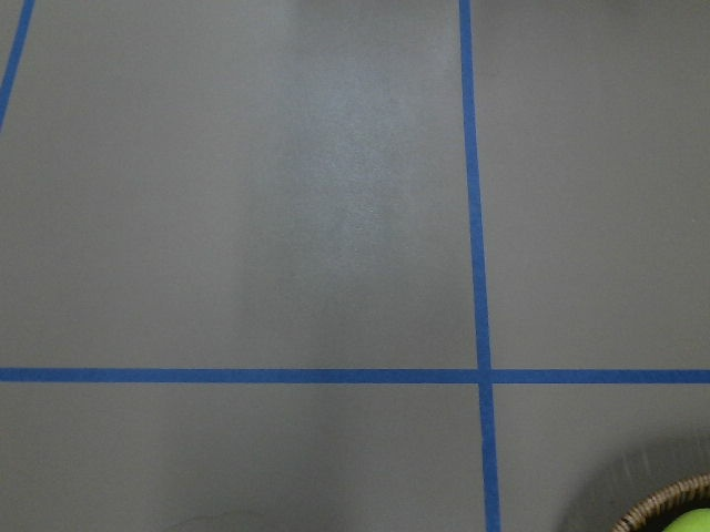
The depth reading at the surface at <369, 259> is 0.396 m.
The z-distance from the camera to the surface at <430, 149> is 0.424 m.
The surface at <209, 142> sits 0.425 m from the camera.
